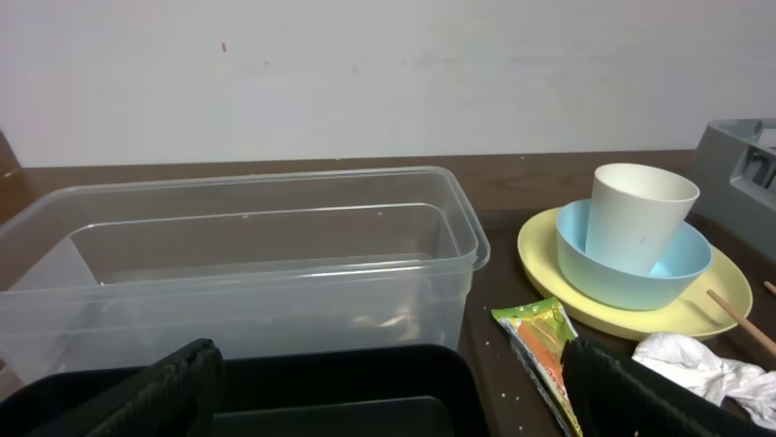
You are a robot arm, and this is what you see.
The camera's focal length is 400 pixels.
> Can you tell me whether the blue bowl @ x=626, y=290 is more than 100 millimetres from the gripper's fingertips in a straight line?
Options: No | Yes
Yes
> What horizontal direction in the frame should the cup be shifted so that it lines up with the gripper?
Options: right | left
left
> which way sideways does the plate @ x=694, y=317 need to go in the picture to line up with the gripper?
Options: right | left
left
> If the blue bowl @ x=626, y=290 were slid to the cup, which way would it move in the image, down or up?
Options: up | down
up
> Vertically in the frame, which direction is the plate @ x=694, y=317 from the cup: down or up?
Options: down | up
down
